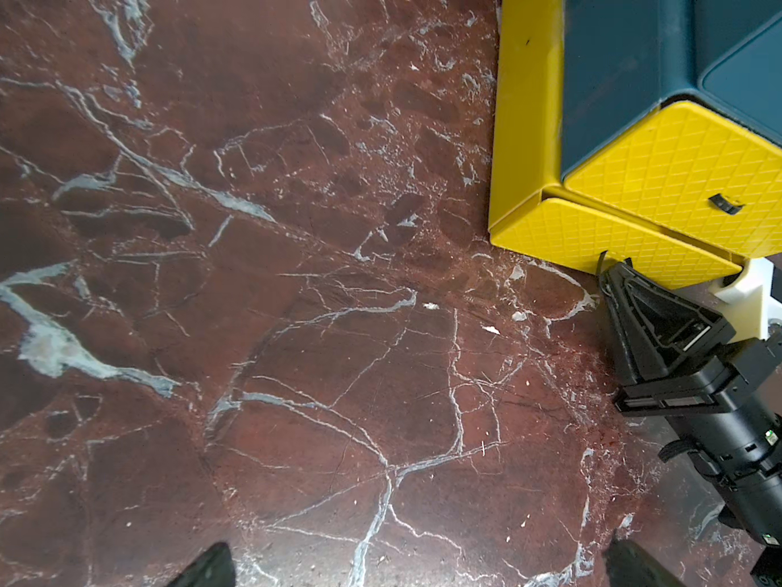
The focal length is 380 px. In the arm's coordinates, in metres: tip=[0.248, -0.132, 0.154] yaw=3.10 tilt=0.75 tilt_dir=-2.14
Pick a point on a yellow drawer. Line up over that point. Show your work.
Yellow drawer: at (557, 231)
Where the gripper would land: (317, 470)
Gap right in the picture ≈ 0.144 m
Gap up in the picture ≈ 0.144 m
Picture right, in the arm's axes = (cos(yaw), sin(yaw)) = (cos(3.10), sin(3.10)) = (-0.999, 0.042)
Picture up, in the arm's axes = (-sin(yaw), cos(yaw)) = (-0.042, -0.999)
Move = gap right × picture right + gap up × picture up = 0.144 × (-0.999, 0.042) + 0.144 × (-0.042, -0.999) = (-0.150, -0.138) m
New position = tip + move = (0.248, -0.132) + (-0.150, -0.138) = (0.098, -0.270) m
Length of the move = √((-0.150)² + (-0.138)²) = 0.204 m
Lined up already (within 0.02 m)? 0.204 ≥ 0.02, so no
